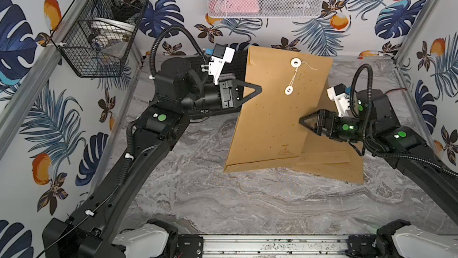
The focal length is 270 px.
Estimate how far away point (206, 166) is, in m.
0.919
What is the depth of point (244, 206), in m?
0.844
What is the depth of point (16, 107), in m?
0.593
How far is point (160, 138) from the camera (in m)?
0.502
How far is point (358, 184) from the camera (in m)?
0.885
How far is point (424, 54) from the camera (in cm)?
109.3
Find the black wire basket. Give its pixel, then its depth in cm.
(95, 39), 85.1 cm
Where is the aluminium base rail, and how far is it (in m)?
(244, 252), 0.773 m
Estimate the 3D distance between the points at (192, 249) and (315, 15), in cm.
81.2
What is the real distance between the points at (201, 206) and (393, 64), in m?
1.019
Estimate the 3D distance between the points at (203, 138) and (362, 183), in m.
0.562
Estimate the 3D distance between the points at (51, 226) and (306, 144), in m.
0.597
